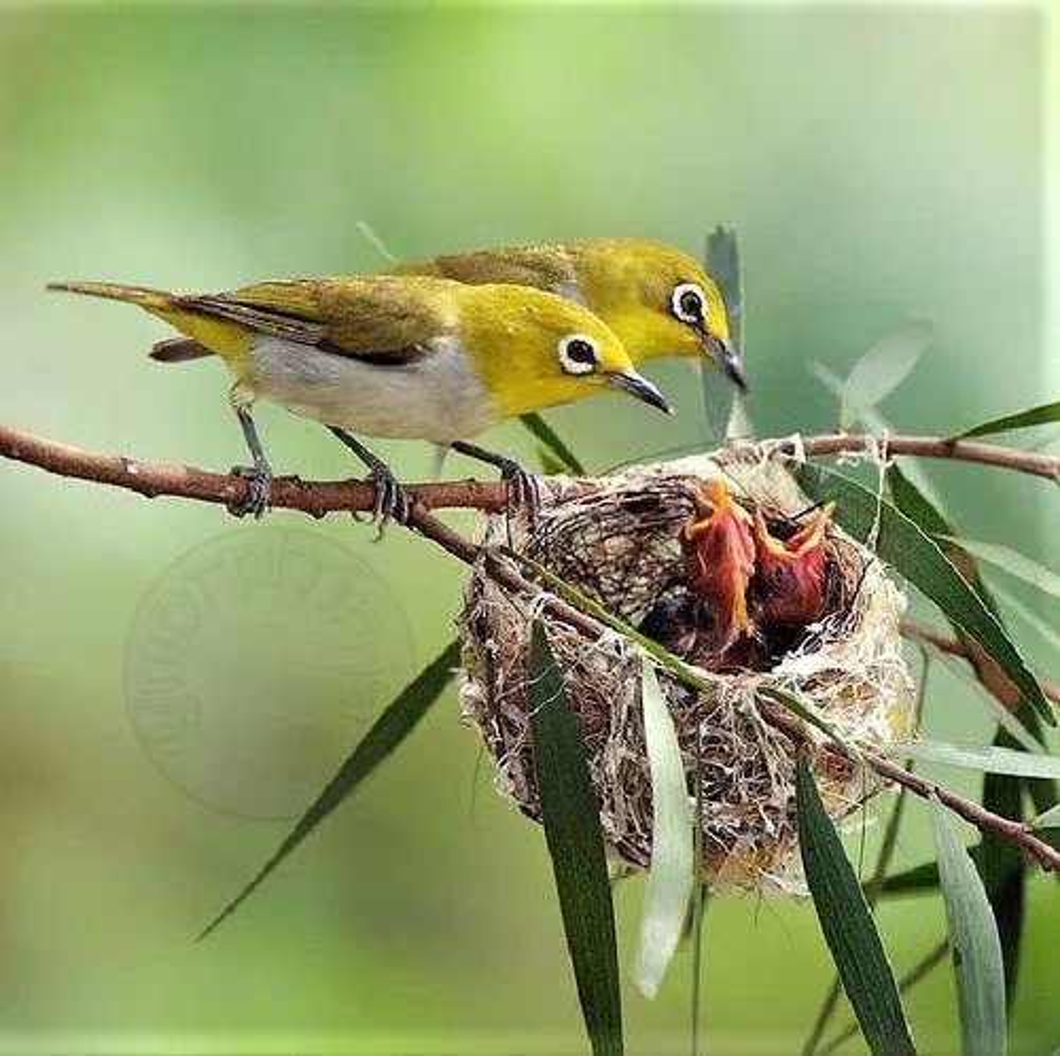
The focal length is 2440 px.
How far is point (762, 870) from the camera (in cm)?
43.0
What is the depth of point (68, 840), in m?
0.472
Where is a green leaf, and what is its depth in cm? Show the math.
Position in the image: (662, 840)
Opposite edges: (649, 662), (649, 997)
Size in the image = 997 - 662 = 335 px
Physical size ≈ 5.4 cm
Distance = focal length · physical size / size in the image = 2440 · 5.4 / 335 = 39.3 cm
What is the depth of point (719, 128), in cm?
49.4
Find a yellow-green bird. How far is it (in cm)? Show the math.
Position in the image: (389, 357)
Opposite edges: (54, 289), (664, 399)
Size in the image = √((664 - 54)² + (399 - 289)²) = 620 px
Physical size ≈ 11.1 cm
Distance = focal length · physical size / size in the image = 2440 · 11.1 / 620 = 43.7 cm
